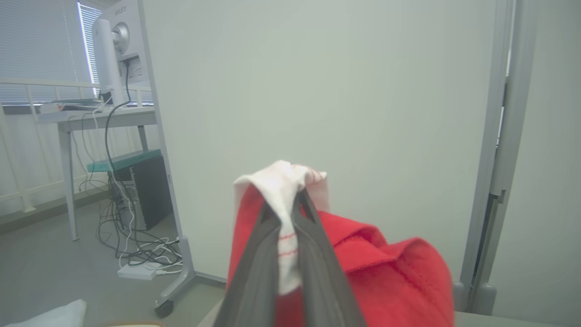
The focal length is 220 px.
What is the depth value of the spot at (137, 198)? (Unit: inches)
around 56.5 in
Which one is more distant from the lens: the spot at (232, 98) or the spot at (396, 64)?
the spot at (232, 98)
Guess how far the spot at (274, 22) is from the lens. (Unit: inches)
around 22.4 in
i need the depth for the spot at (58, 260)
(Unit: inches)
around 46.9 in
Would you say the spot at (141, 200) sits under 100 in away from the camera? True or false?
true
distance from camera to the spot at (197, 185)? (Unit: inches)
around 32.3 in
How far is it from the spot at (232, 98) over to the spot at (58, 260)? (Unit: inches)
around 56.5 in
